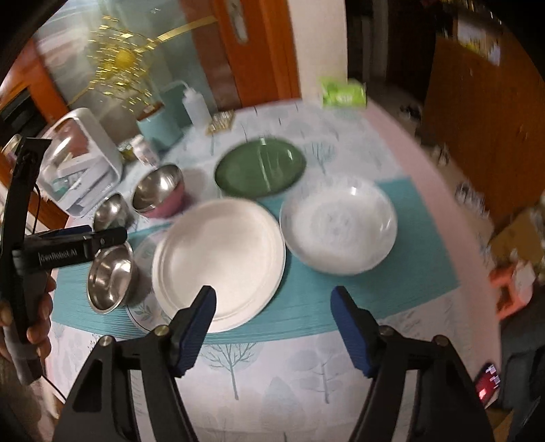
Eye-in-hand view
Please work out how wide the green plate seen at (260,168) is. I need it in millimetres.
Answer: 179 mm
Guess how far the patterned white plate seen at (146,315) is from the lens. I need it in millimetres.
Answer: 289 mm
